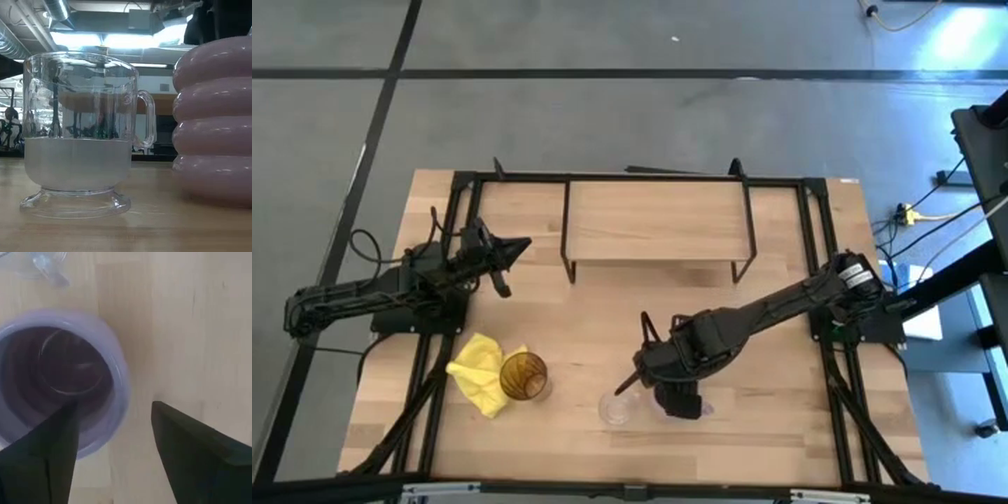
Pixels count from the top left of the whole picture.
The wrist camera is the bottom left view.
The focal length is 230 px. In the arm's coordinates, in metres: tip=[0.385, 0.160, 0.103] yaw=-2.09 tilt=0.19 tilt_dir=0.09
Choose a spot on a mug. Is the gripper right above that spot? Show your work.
Mug: at (49, 381)
Where the gripper would land: (120, 375)
Offset right in the image ≈ -0.064 m
Offset up in the image ≈ -0.004 m
Image right, in the arm's axes = (cos(yaw), sin(yaw)) = (cos(-2.09), sin(-2.09)) = (-0.496, -0.868)
Image up, in the arm's axes = (-sin(yaw), cos(yaw)) = (0.868, -0.496)
Move = offset right · image right + offset up · image up = -0.064 · (-0.496, -0.868) + (-0.004) · (0.868, -0.496) = (0.028, 0.058) m
Goal = tip + move = (0.385, 0.160) + (0.028, 0.058) = (0.413, 0.218) m
Distance to move = √(0.028² + 0.058²) = 0.064 m
Lined up (within 0.02 m)? 0.064 ≥ 0.02, so no
